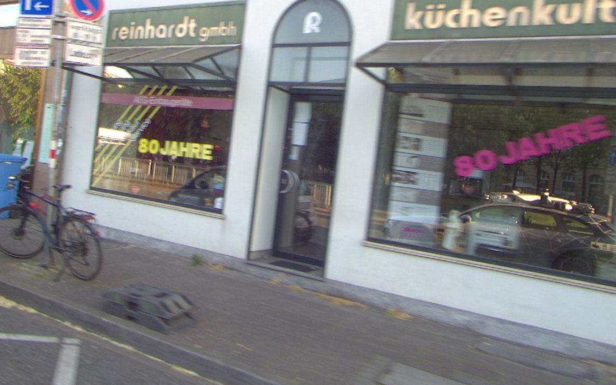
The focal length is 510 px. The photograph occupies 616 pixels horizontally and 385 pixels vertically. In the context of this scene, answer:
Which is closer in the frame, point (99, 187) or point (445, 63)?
point (445, 63)

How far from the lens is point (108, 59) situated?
6682mm

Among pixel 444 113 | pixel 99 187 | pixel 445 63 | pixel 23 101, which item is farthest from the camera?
pixel 23 101

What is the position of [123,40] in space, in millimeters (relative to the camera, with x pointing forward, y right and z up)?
(7768, -2909, 2310)

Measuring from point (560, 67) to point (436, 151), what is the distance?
1949 mm

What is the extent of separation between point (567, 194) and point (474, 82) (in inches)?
208

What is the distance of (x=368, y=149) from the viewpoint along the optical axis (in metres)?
6.06

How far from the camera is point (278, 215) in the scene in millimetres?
7230

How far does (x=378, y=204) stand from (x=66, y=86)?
18.2 ft

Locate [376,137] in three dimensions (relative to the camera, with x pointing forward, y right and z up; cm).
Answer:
(603, 78, 62)

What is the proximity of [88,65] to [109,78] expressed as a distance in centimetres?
257

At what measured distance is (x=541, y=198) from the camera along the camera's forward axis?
1044cm

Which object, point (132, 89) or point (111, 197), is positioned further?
point (132, 89)

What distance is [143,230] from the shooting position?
24.7 feet

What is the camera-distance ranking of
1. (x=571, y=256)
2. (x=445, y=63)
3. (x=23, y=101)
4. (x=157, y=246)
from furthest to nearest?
(x=23, y=101)
(x=571, y=256)
(x=157, y=246)
(x=445, y=63)

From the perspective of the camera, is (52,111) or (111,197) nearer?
(111,197)

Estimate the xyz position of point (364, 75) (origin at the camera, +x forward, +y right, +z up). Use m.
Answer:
(5.96, 0.63, 1.31)

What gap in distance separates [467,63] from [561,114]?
169 inches

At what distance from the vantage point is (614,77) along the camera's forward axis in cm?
553

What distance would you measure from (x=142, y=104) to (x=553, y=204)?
790cm

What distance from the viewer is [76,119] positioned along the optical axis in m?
8.24

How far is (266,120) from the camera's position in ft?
22.0

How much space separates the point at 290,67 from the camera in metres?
7.10
